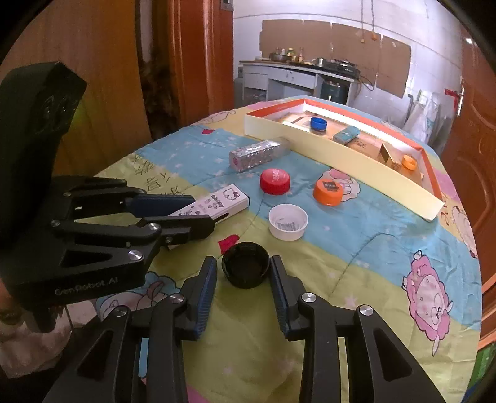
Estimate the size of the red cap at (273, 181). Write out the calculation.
Physical size ~ 2.9 cm
Edges: (260, 181), (290, 181)
Size in pixels = 290 - 260 = 30 px
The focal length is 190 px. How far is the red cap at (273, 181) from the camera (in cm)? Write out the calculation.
Distance = focal length * physical size / size in pixels = 190 * 2.9 / 30 = 18.4 cm
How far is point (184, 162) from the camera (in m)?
0.220
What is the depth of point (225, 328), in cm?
9.7
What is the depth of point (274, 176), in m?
0.181
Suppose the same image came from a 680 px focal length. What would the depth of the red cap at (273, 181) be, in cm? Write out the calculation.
Distance = focal length * physical size / size in pixels = 680 * 2.9 / 30 = 65.7 cm
